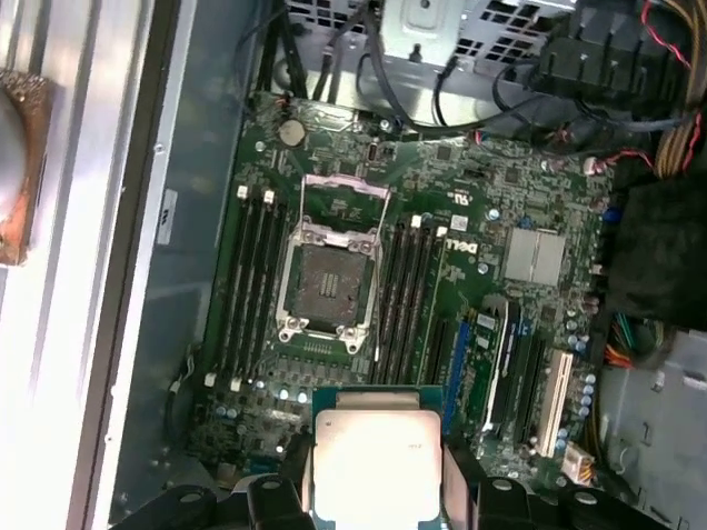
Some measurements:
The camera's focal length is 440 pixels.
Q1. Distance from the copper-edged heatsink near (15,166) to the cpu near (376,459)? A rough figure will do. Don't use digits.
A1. thirty-seven centimetres

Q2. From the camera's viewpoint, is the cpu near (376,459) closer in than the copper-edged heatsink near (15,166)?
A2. yes

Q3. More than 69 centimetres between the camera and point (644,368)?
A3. no

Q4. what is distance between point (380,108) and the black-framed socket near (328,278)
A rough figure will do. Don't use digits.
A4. fifteen centimetres

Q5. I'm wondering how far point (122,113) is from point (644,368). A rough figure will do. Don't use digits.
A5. forty-five centimetres

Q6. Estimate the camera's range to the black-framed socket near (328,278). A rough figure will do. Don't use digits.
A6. thirty-five centimetres

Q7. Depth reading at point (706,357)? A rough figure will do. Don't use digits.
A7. twenty-seven centimetres

